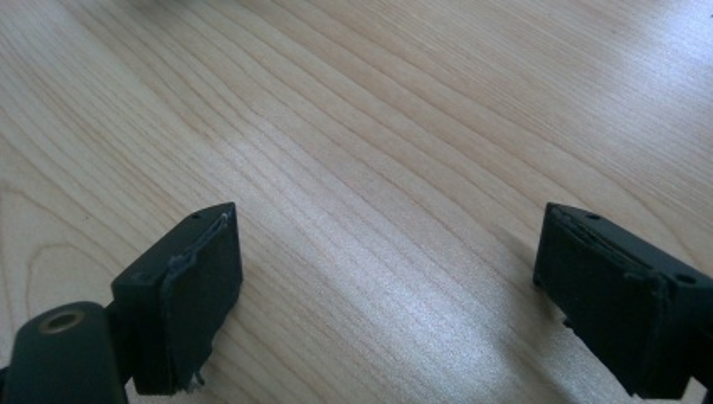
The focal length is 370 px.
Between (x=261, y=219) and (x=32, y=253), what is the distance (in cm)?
6.7

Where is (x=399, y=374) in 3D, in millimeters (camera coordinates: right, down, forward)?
(11, 43, 91)

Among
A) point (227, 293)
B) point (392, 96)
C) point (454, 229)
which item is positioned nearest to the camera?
point (227, 293)

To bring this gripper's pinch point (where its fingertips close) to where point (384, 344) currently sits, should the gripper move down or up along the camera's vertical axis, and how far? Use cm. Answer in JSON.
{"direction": "down", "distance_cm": 3.0}

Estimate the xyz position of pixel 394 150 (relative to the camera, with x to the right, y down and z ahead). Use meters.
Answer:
(0.013, -0.017, 0.123)

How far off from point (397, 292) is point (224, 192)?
62 millimetres

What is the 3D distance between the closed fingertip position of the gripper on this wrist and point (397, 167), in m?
0.02

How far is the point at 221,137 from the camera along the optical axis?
0.13 metres

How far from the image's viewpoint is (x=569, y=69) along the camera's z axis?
0.14m

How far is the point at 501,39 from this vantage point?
149mm

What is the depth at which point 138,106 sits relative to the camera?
0.436ft

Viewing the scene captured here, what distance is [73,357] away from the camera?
5.0cm

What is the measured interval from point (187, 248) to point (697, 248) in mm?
136

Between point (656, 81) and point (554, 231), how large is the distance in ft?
0.34

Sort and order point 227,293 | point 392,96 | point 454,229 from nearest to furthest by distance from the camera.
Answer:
point 227,293
point 454,229
point 392,96

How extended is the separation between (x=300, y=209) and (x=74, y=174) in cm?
7.6

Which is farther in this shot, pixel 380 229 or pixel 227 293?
pixel 380 229

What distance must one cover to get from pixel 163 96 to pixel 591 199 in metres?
0.15

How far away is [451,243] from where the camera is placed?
0.352 ft

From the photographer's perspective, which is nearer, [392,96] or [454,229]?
[454,229]

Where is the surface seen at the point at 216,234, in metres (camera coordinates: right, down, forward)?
(-0.029, 0.007, 0.075)

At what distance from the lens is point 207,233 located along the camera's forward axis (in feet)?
0.24

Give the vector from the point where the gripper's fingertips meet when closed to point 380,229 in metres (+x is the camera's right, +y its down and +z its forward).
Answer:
(-0.001, 0.002, -0.003)

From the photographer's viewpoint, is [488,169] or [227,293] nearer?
[227,293]

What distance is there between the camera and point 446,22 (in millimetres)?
154

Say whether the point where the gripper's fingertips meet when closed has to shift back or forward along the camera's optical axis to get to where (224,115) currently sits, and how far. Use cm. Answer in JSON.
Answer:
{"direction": "forward", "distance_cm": 1.8}

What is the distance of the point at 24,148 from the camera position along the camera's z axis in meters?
0.12
